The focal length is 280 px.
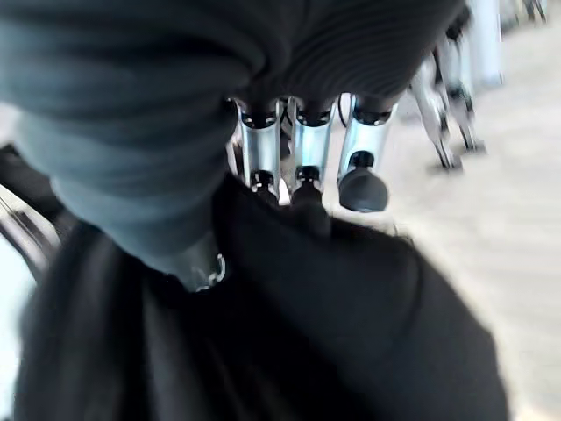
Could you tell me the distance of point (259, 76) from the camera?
0.230ft

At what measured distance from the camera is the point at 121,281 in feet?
0.28

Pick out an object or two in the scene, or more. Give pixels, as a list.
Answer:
- black cloth (307, 333)

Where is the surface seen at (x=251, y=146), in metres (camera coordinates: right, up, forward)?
(-0.008, 0.036, 0.130)

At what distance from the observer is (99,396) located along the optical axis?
0.08 meters

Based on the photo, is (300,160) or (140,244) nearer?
(140,244)

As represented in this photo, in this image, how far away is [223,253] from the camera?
90 mm

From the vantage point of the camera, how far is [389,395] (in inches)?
3.35

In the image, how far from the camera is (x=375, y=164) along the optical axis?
0.13m

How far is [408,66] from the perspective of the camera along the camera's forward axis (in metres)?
0.07

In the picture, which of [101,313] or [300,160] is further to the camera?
[300,160]

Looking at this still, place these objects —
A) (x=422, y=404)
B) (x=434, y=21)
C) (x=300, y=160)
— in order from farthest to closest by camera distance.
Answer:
(x=300, y=160) → (x=422, y=404) → (x=434, y=21)

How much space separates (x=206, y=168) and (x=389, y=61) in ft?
0.18

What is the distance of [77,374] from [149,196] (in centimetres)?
5.5

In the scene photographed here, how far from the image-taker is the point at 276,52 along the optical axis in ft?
0.20

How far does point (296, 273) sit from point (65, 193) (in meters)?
0.07

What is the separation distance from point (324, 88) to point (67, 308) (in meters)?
0.10

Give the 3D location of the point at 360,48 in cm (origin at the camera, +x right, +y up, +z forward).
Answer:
(2.2, 4.2, 6.7)
